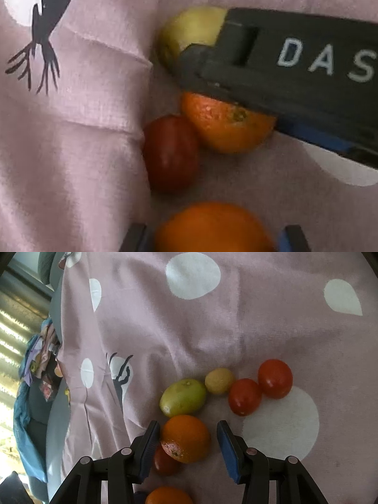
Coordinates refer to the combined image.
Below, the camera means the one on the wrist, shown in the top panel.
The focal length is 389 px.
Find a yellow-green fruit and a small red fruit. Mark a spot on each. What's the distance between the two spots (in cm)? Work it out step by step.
Yellow-green fruit: at (191, 30), depth ≈ 17.0 cm
Small red fruit: at (172, 153), depth ≈ 15.2 cm
Difference in the image plane ≈ 5.5 cm
Depth difference = 17.0 − 15.2 = 1.8 cm
Total distance = √(difference in the image plane² + depth difference²) = √(5.5² + 1.8²) = 5.8 cm
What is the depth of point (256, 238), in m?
0.125
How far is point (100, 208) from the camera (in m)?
0.118
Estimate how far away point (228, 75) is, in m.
0.085
